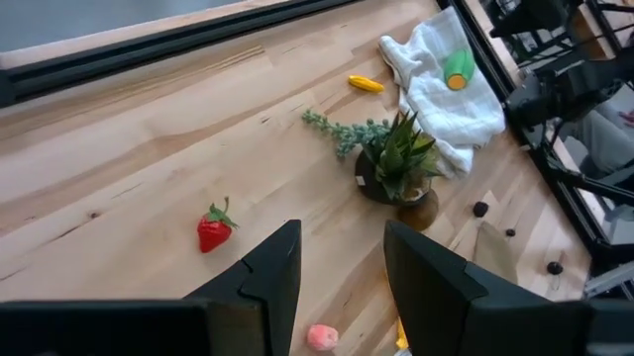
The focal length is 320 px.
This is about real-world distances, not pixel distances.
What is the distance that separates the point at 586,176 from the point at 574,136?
0.306ft

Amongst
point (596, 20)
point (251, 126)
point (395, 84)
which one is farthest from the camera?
point (596, 20)

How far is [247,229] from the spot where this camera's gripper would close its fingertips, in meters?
0.249

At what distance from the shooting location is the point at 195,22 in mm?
369

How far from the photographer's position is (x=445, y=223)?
50.6cm

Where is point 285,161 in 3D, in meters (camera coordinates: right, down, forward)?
(-0.040, -0.023, 0.388)

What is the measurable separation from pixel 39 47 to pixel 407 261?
37.0cm

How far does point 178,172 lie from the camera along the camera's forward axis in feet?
1.051

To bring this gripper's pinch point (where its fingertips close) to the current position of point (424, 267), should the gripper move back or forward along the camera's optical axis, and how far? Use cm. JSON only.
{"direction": "back", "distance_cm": 3.5}

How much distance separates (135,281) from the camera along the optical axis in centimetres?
27.6

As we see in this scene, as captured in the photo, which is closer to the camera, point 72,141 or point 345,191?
point 72,141

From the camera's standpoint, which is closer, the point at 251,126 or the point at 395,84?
the point at 251,126

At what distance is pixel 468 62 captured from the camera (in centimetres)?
55.3

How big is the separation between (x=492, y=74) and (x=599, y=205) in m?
0.476

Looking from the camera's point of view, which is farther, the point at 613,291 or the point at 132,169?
the point at 613,291

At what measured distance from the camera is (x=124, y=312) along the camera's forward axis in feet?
0.112

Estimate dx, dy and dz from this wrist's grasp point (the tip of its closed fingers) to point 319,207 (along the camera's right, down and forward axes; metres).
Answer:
(-0.010, 0.013, 0.285)

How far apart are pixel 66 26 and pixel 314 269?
1.166 feet

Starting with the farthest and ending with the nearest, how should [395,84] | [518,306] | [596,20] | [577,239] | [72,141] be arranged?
[596,20]
[577,239]
[395,84]
[72,141]
[518,306]

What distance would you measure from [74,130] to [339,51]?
0.357 metres

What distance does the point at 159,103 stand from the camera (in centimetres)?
32.9

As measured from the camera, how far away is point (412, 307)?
0.270 ft

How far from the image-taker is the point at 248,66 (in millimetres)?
398

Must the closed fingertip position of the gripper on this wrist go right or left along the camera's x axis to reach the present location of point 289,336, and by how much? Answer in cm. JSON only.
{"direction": "left", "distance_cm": 1.8}

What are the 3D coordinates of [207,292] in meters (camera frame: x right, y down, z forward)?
(-0.021, 0.021, 0.060)

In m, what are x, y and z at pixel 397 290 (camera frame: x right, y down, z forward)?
(0.023, 0.032, 0.092)

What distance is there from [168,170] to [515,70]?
2.671 ft
